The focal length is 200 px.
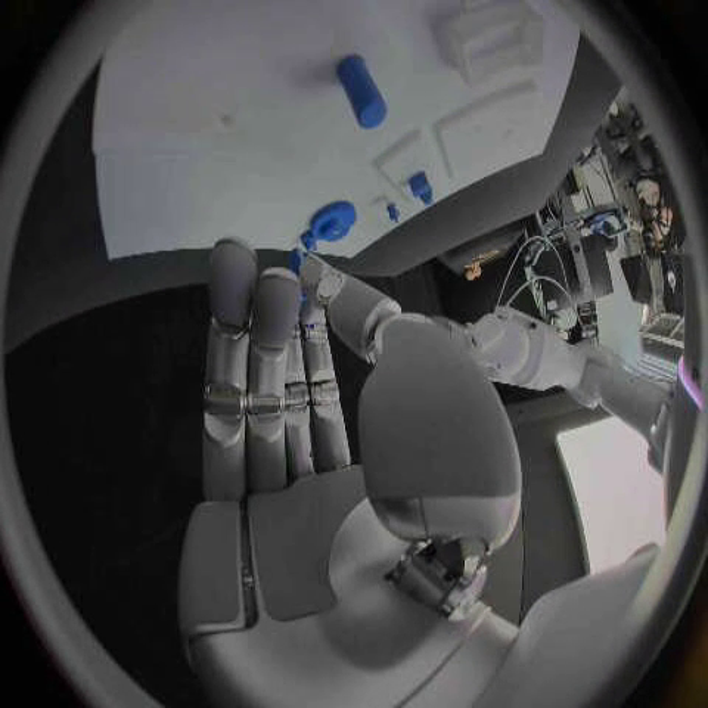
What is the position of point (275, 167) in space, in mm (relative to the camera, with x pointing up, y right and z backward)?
(128, -63, -136)

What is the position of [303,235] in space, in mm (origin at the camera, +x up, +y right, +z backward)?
(130, -61, -251)

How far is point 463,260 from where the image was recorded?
56.65 inches

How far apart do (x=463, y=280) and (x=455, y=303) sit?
0.31 meters

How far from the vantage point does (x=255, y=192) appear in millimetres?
152

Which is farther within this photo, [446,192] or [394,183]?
[446,192]

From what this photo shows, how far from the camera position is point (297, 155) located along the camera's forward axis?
133mm

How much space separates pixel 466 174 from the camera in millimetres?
212

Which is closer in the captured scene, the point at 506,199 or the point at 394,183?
the point at 394,183

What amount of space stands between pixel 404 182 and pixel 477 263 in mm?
2163

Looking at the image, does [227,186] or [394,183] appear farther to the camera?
[394,183]

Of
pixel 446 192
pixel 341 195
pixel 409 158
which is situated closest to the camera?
pixel 409 158

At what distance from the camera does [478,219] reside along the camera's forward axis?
408mm

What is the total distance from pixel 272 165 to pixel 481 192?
0.36 metres

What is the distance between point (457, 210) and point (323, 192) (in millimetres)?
314

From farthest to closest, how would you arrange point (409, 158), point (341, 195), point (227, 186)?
point (341, 195) > point (409, 158) > point (227, 186)

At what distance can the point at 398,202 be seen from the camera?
10.06 inches

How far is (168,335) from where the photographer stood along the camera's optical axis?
0.21m

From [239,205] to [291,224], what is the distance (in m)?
0.08

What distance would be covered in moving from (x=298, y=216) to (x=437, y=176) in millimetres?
186

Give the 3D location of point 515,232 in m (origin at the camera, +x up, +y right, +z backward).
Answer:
(0.649, 1.124, -0.955)

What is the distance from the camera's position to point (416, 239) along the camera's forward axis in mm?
459

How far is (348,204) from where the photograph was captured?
219mm
